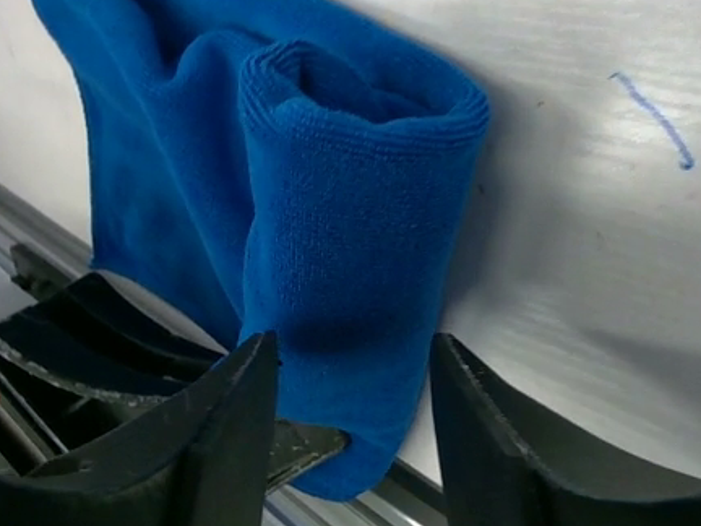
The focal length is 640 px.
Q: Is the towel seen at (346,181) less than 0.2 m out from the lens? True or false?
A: true
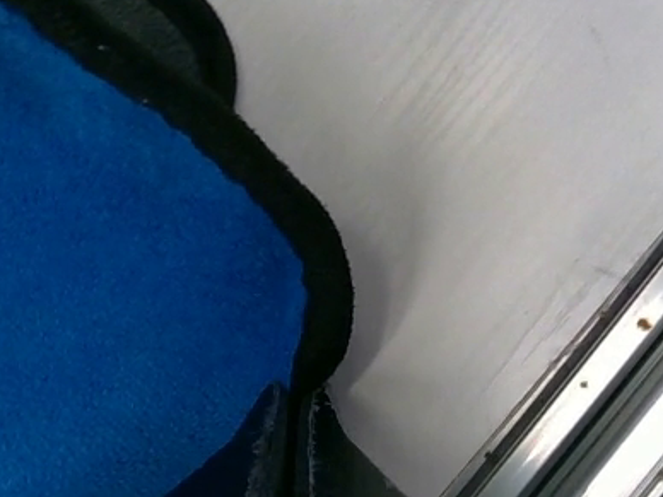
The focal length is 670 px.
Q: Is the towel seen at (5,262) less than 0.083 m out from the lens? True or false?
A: false
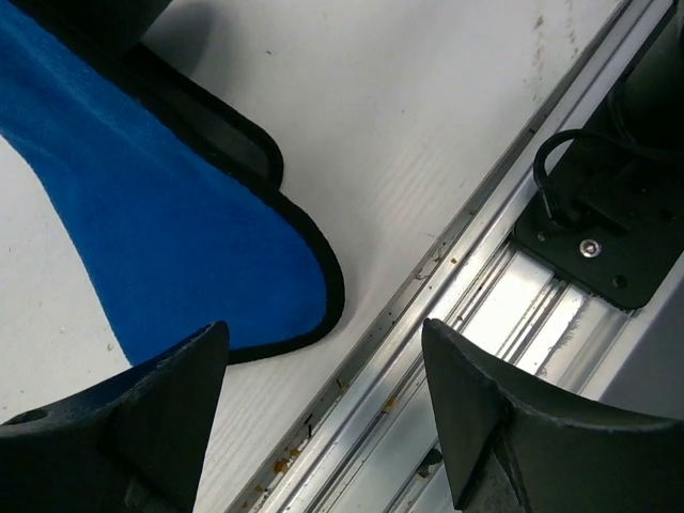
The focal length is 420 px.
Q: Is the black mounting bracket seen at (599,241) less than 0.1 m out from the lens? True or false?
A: false
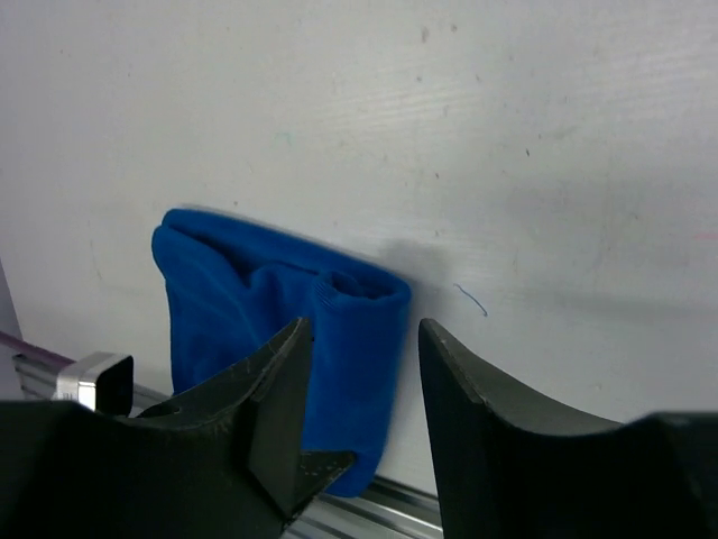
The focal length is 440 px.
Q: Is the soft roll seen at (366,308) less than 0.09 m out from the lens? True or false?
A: false
